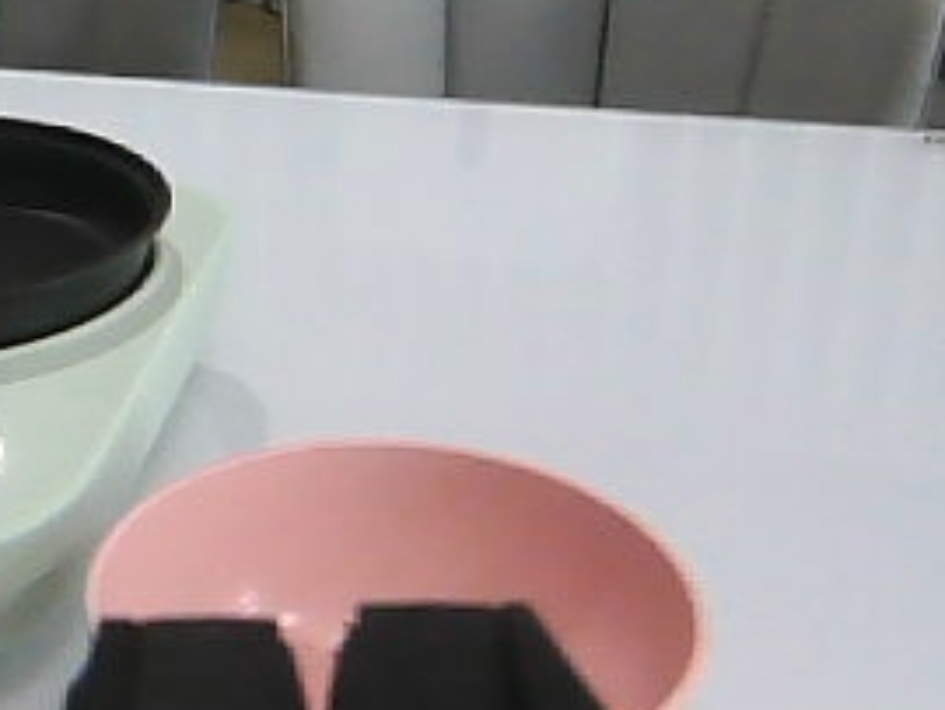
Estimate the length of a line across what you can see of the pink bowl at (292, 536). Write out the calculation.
True size ≈ 13.1 cm
Opposite edges: (93, 567), (697, 605)
Apparent size = sqrt((697 - 93)^2 + (605 - 567)^2) = 605 px
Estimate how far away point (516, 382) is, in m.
0.600
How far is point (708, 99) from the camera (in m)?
1.297
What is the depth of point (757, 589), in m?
0.483
